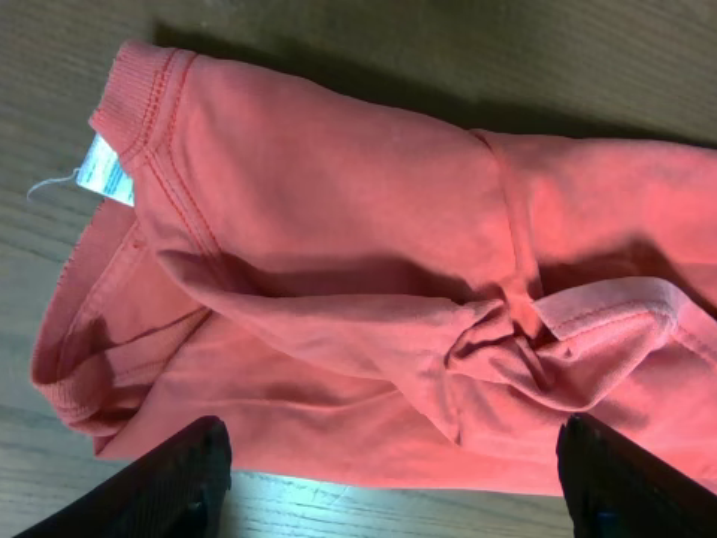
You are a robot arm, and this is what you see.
What's the z-distance of the point at (x=159, y=136) from the camera?
171 mm.
What's the z-distance of the point at (x=519, y=233) from the camera?
193 mm.
What's the z-distance of the point at (x=17, y=472) from the camera?
229 mm.
What's the z-distance of the point at (x=293, y=472) from the camera?
227 mm.
